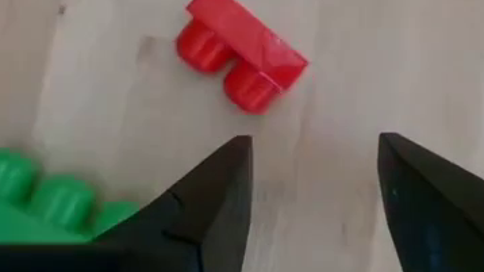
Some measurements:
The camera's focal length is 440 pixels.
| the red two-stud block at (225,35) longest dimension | 5.8 centimeters |
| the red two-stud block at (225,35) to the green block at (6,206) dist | 12.6 centimeters |
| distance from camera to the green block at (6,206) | 19.6 centimeters |
